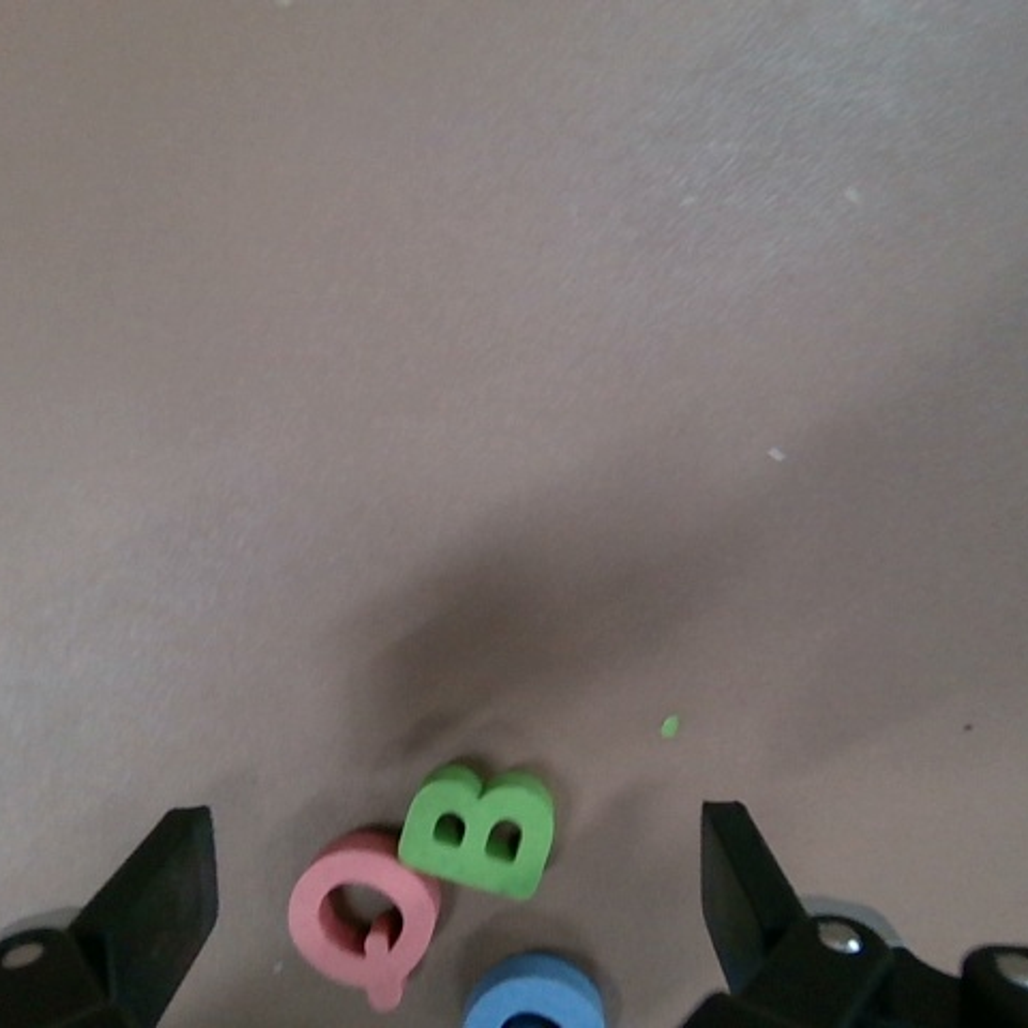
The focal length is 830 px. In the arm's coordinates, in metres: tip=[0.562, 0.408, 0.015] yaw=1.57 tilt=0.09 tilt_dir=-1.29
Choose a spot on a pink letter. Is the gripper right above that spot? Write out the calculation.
Pink letter: at (375, 958)
Spot straight below the gripper: (465, 790)
Offset right in the image ≈ -0.021 m
Offset up in the image ≈ -0.040 m
Image right, in the arm's axes = (cos(yaw), sin(yaw)) = (cos(1.57), sin(1.57)) = (0.001, 1.000)
Image up, in the arm's axes = (-sin(yaw), cos(yaw)) = (-1.000, 0.001)
Move = offset right × image right + offset up × image up = -0.021 × (0.001, 1.000) + (-0.040) × (-1.000, 0.001) = (0.040, -0.021) m
Target = tip + move = (0.562, 0.408) + (0.040, -0.021) = (0.602, 0.387) m
Distance to move = √(0.040² + (-0.021)²) = 0.045 m
Lined up (within 0.02 m)? 0.045 ≥ 0.02, so no
